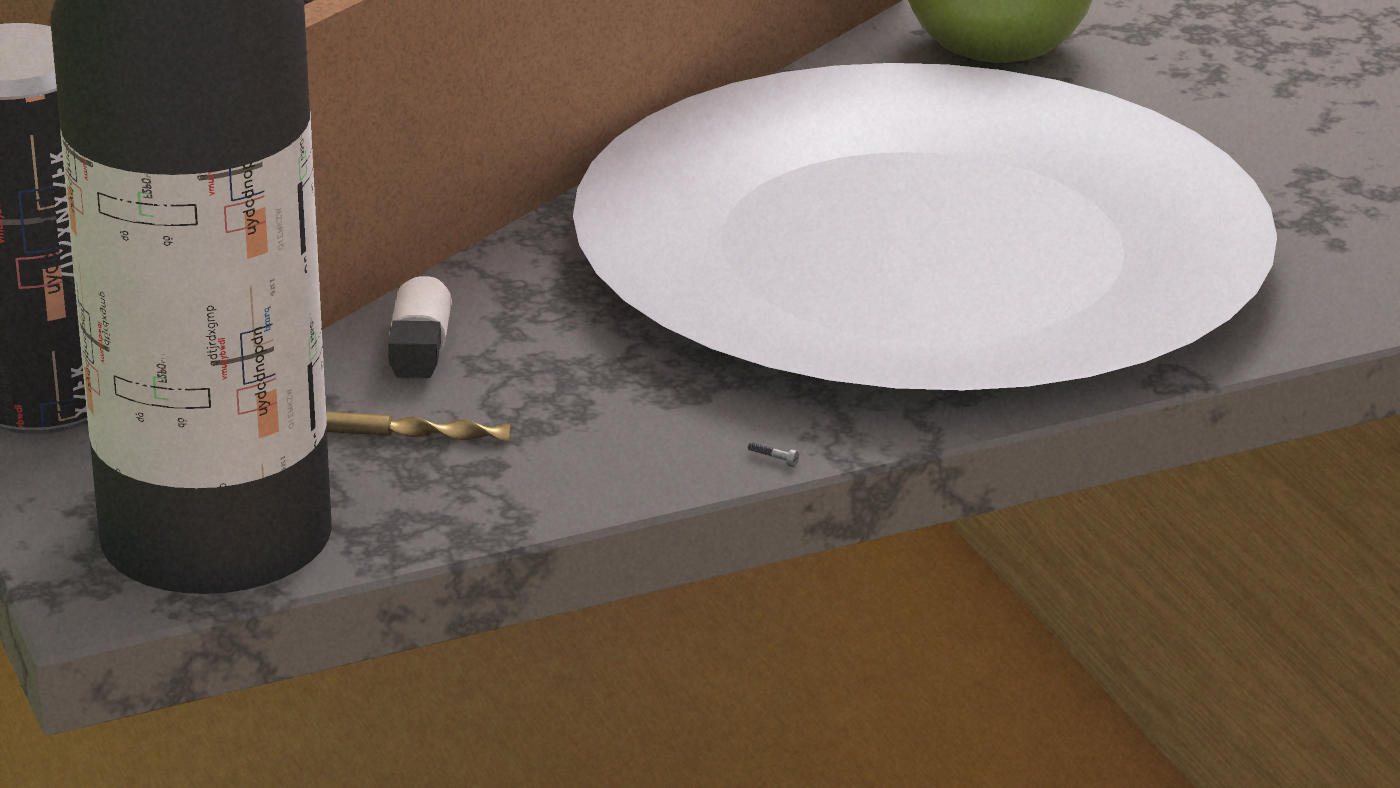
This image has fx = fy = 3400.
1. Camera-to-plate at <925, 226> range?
1.30 metres
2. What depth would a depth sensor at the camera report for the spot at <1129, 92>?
1.41 metres
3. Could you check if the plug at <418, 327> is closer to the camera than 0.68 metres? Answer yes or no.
No
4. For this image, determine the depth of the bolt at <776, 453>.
1.16 metres
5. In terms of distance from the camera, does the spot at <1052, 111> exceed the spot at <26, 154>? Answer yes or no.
Yes
